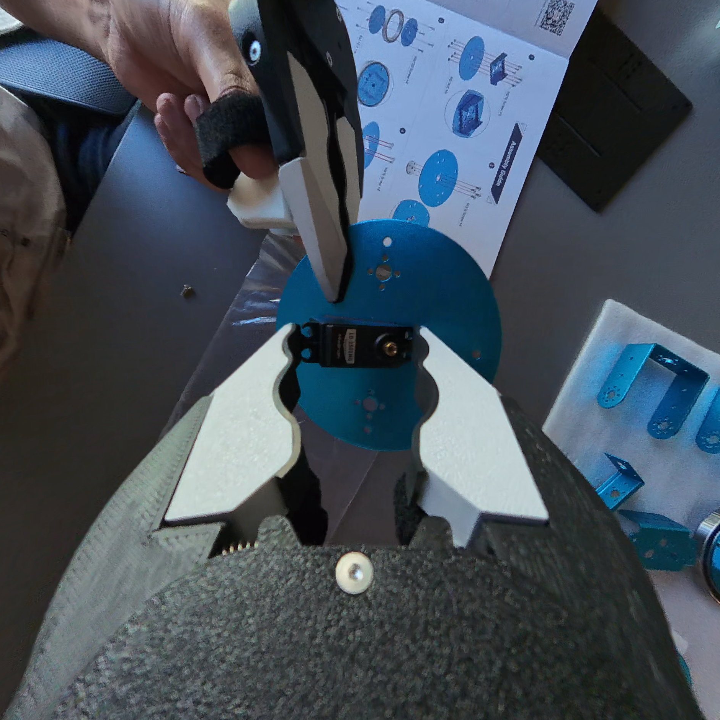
viewer distance to the black servo at pixel column 359, row 345:
13.5 cm
viewer distance to the small screw at pixel column 187, row 290:
26.4 cm
viewer distance to the disc at pixel column 438, row 295:
14.7 cm
